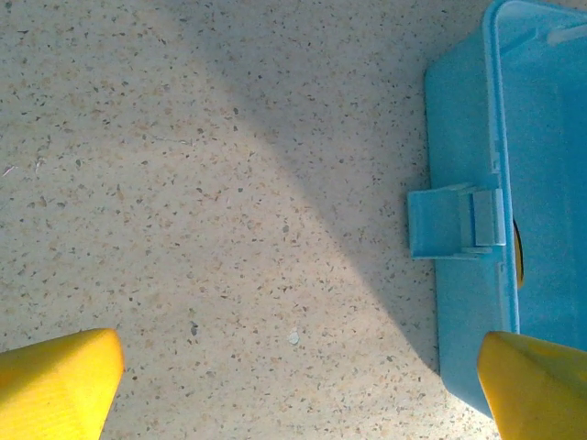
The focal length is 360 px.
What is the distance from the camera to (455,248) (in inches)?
8.85

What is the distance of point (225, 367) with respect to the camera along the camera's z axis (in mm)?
219

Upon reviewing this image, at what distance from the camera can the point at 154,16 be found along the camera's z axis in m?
0.223

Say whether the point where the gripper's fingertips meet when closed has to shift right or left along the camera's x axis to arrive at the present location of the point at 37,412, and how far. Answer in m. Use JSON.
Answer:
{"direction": "left", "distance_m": 0.049}

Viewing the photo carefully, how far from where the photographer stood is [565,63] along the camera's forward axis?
269mm

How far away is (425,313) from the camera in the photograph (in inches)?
10.26

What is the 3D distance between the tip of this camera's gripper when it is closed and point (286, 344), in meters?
0.146

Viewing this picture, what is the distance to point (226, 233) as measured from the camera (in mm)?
226

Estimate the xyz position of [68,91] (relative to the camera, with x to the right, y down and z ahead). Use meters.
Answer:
(-0.131, -0.075, 0.206)

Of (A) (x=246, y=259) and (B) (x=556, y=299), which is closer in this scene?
(A) (x=246, y=259)

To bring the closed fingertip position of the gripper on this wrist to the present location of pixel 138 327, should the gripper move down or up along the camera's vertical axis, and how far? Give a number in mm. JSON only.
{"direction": "down", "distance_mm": 29}

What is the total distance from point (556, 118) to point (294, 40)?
9.35 inches

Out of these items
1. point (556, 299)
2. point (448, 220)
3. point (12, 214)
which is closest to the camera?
point (12, 214)

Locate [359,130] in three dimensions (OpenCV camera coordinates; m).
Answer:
(0.048, -0.064, 0.257)

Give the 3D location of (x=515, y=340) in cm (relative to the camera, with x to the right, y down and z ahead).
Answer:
(5.1, 2.8, 8.2)

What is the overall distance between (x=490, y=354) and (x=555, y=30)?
24.4 centimetres

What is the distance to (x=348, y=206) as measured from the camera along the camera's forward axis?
0.821 feet

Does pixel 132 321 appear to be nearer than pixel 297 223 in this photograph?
Yes

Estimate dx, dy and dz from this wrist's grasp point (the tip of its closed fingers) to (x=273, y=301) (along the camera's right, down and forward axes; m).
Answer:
(-0.014, 0.019, 0.138)

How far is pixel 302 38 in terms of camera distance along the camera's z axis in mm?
250

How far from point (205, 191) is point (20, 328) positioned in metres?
0.125

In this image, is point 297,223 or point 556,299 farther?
point 556,299

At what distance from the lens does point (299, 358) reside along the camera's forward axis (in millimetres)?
233

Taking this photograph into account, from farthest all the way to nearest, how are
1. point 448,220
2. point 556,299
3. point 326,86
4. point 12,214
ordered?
1. point 556,299
2. point 326,86
3. point 448,220
4. point 12,214

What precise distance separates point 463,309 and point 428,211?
0.067m

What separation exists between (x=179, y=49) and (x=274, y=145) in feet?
0.280

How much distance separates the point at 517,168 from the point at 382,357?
189 mm
